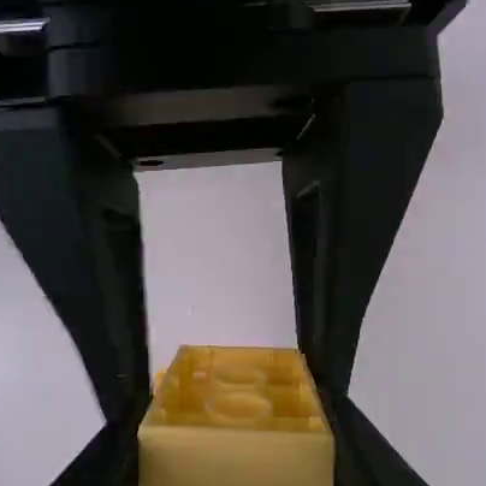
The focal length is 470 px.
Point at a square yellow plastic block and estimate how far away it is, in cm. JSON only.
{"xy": [236, 437], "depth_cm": 7.5}
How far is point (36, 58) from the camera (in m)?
0.09
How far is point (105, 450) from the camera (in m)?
0.07
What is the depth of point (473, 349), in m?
0.32
